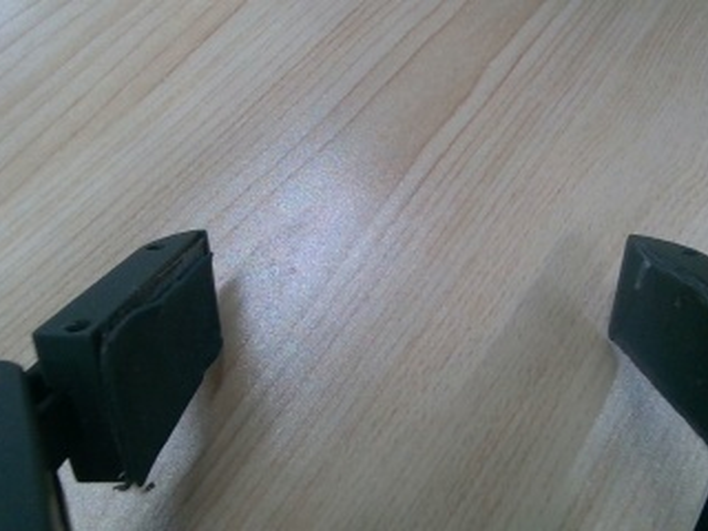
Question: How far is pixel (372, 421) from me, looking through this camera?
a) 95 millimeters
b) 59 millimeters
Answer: a)

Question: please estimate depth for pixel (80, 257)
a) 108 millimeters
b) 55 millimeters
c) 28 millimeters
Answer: a)

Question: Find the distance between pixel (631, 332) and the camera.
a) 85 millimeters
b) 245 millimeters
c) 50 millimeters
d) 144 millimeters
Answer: a)

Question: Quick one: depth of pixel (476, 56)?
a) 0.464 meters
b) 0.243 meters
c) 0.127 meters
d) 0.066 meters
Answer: c)

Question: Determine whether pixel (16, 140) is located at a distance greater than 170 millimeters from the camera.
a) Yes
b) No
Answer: b)

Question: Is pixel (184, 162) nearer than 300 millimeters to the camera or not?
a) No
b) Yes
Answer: b)

